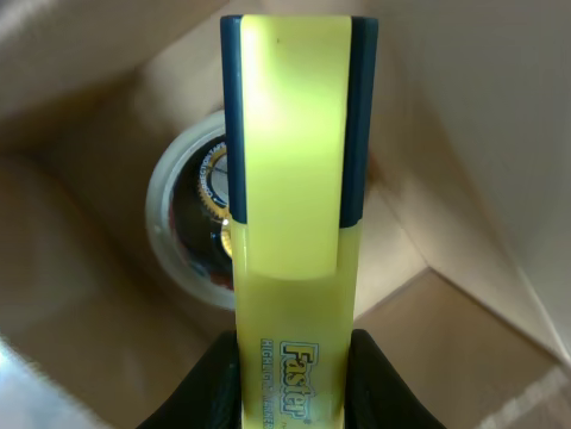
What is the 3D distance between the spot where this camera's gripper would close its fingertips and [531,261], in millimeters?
89

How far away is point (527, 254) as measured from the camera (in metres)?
0.125

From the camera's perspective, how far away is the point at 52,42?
0.106m

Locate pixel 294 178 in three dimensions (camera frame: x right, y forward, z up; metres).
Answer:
(0.002, 0.065, 0.006)

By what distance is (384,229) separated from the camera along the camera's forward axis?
220 mm

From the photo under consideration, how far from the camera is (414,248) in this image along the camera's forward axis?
0.224m

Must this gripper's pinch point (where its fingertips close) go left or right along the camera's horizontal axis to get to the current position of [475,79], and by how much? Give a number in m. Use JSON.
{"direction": "right", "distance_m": 0.055}

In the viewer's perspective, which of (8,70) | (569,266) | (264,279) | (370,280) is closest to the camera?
(264,279)

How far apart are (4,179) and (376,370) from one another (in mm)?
156

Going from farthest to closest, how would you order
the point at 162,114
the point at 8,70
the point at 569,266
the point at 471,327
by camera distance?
the point at 162,114, the point at 471,327, the point at 569,266, the point at 8,70

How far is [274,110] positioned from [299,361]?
1.92 inches

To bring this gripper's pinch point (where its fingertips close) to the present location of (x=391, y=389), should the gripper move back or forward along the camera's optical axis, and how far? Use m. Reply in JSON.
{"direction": "back", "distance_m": 0.030}

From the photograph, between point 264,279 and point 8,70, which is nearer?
point 264,279

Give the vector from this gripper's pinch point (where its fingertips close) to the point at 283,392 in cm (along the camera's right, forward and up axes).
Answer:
(0.0, -1.5, -0.3)

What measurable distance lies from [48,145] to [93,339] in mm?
101

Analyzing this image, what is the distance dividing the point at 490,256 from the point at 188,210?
0.409 ft

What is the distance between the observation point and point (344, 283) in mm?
72

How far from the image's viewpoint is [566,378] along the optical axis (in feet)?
0.442

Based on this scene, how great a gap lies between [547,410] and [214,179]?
6.11 inches

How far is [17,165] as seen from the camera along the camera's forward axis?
16.6 centimetres

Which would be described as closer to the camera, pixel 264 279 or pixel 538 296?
pixel 264 279

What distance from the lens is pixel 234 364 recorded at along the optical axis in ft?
0.266

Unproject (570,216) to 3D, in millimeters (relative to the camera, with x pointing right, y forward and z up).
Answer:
(94, 125, -1)

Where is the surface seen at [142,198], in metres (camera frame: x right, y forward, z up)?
(-0.073, 0.198, 0.008)

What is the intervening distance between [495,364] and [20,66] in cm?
18.8

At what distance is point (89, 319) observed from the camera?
14.4 centimetres

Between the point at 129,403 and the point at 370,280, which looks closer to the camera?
the point at 129,403
